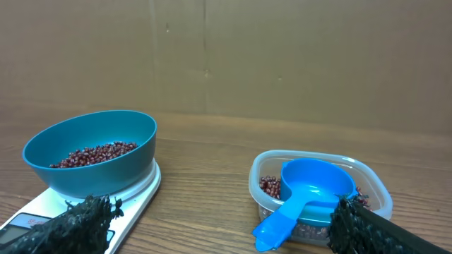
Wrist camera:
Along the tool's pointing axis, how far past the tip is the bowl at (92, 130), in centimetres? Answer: 27.6 centimetres more.
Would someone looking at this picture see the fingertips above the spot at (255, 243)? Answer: Yep.
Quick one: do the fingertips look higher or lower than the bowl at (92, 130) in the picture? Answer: In the picture, the fingertips appear lower than the bowl at (92, 130).
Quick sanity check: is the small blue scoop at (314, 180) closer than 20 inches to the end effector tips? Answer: Yep.
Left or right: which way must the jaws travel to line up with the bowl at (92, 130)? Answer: left
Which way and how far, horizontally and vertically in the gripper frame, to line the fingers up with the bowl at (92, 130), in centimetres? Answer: To line the gripper up with the bowl at (92, 130) in its own frame, it should move 22.6 centimetres left and 9.6 centimetres down.
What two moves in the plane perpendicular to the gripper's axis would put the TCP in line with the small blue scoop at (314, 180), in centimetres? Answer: Move the gripper 12.6 centimetres right and 13.2 centimetres down.
